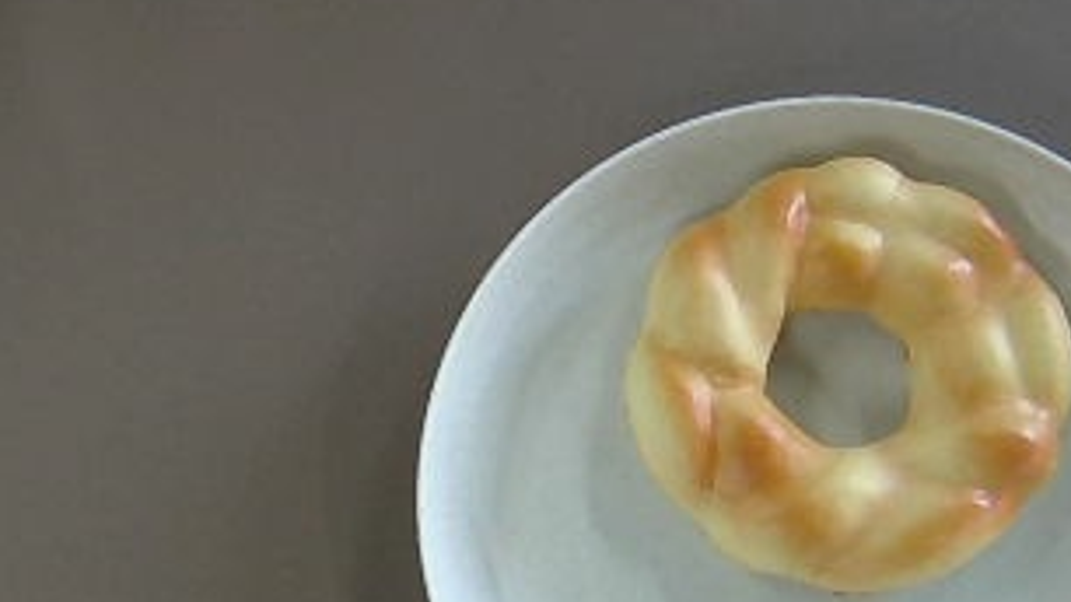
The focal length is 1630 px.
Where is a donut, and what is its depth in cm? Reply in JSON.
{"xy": [834, 236], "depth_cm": 39.1}
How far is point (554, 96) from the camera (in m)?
0.428
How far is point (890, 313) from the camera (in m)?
0.396
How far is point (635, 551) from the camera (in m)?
0.404
